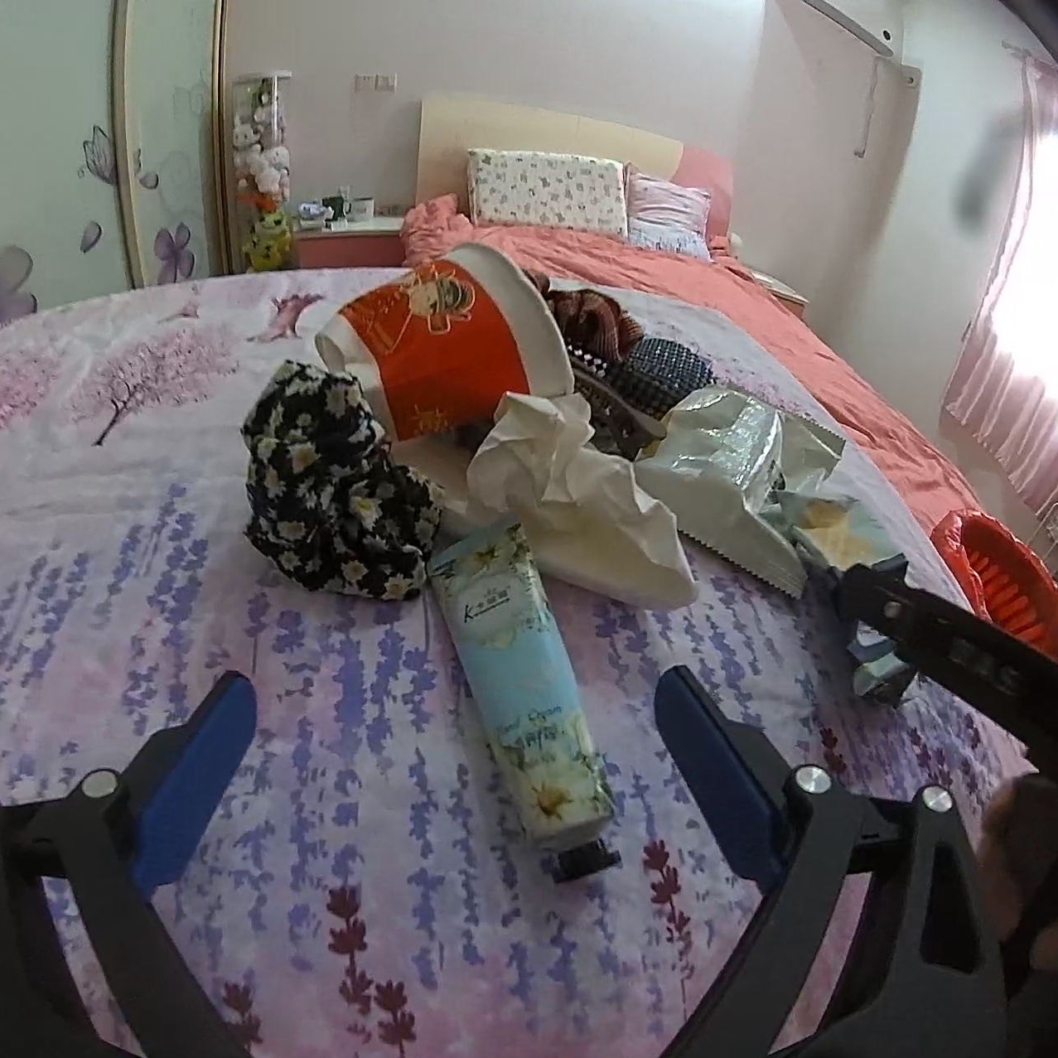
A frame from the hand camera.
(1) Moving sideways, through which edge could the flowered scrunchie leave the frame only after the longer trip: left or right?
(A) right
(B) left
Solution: (A) right
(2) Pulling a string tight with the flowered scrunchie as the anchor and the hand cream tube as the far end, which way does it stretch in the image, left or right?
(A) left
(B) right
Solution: (B) right
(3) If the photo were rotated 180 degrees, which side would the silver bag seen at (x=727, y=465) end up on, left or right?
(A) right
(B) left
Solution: (B) left
